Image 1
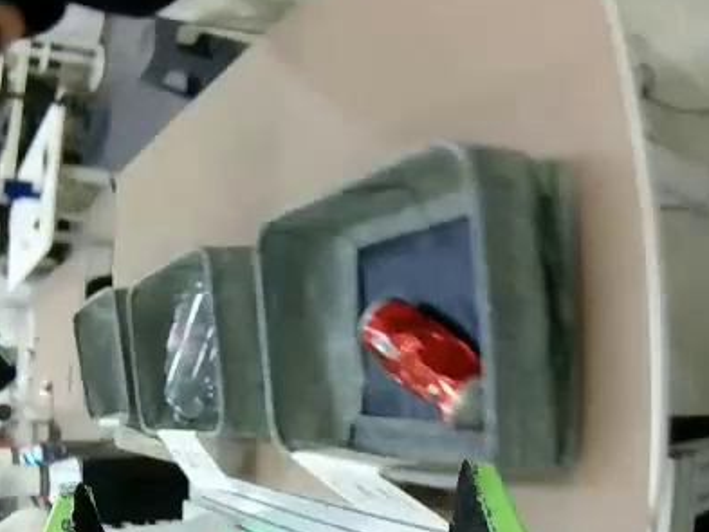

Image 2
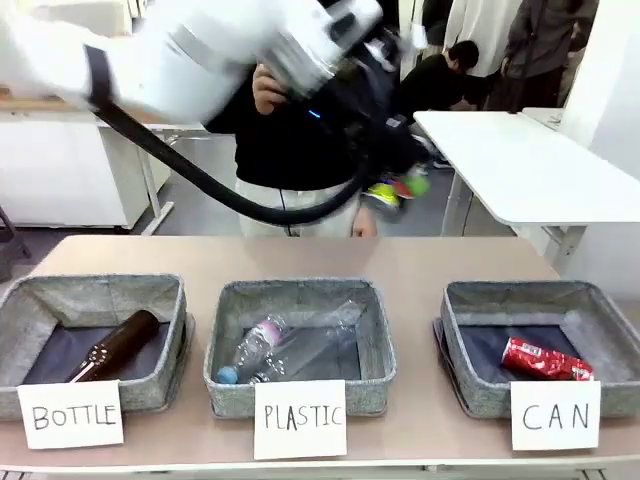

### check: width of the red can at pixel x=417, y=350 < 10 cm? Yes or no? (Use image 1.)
Yes

